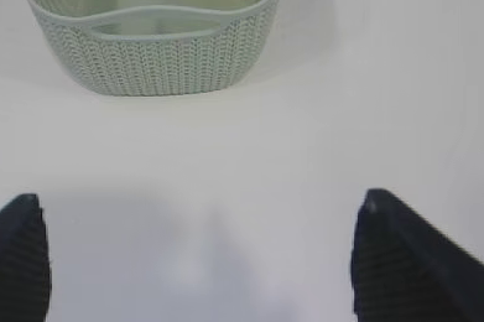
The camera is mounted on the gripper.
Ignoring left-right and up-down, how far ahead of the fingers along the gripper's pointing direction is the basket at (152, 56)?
0.231m more.
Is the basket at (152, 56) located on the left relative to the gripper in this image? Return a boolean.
true
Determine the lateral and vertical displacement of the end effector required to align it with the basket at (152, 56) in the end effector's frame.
The gripper should go 0.022m to the left and 0.060m down.
